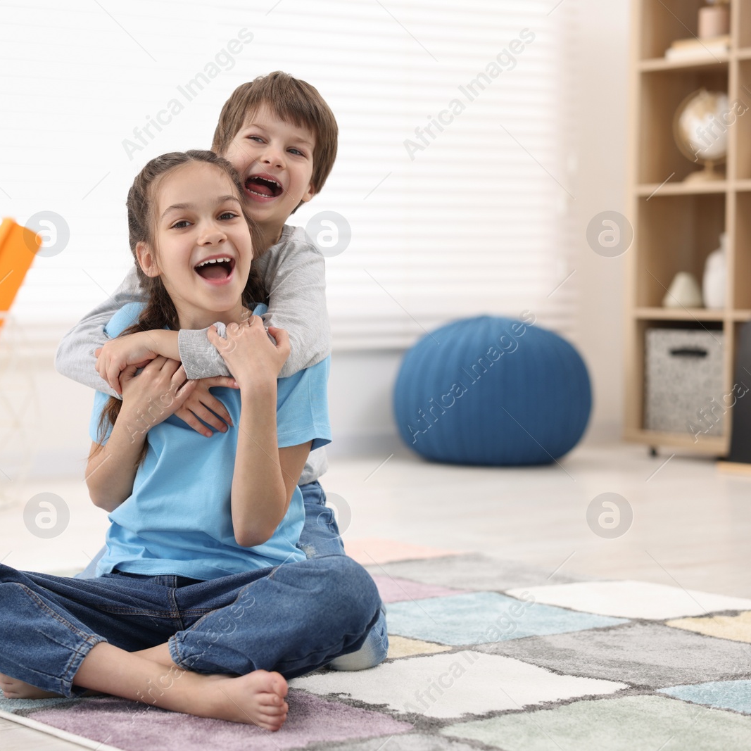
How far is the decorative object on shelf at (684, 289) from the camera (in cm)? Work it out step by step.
Edge pixels: (662, 302), (702, 302)
Physical size: about 12.1 cm
Size in pixels = 702 - 662 = 40 px
Focal length: about 2460 px
Depth = focal length * physical size / size in pixels = 2460 * 12.1 / 40 = 744.1 cm
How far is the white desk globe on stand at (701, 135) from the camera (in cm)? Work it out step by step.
Edge pixels: (701, 88), (701, 181)
Physical size: about 26.9 cm
Size in pixels = 181 - 88 = 93 px
Depth = focal length * physical size / size in pixels = 2460 * 26.9 / 93 = 711.5 cm
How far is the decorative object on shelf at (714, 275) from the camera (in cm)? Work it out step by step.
Edge pixels: (722, 233), (722, 309)
Physical size: about 21.9 cm
Size in pixels = 309 - 233 = 76 px
Depth = focal length * physical size / size in pixels = 2460 * 21.9 / 76 = 708.9 cm
